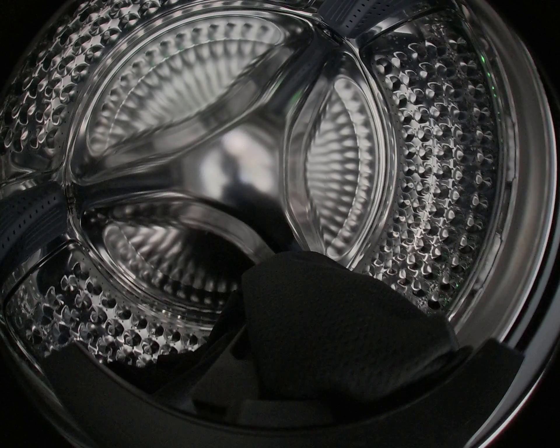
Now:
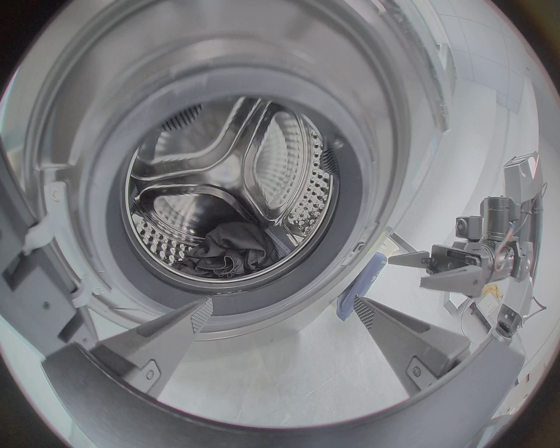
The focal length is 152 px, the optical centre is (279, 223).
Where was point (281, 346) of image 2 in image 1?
out of view
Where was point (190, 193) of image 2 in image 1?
[167, 226]
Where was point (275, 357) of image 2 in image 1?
out of view
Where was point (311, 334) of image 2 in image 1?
out of view
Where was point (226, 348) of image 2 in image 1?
out of view
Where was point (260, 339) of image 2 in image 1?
out of view
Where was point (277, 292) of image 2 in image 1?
out of view
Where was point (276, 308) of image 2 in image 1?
out of view
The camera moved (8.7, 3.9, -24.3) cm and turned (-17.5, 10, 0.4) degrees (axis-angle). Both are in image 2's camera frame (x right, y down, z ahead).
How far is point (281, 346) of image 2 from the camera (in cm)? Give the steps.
In image 1: out of view, so can't triangulate
Depth by eye: about 45.7 cm
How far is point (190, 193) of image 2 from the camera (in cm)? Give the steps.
In image 1: (167, 226)
Lens distortion: too large to triangulate
Depth by eye: about 35.3 cm
